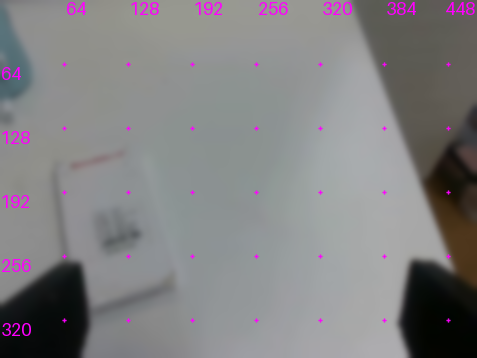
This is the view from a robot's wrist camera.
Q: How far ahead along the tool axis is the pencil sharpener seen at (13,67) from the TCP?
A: 38.2 centimetres
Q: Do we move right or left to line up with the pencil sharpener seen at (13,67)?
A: Left
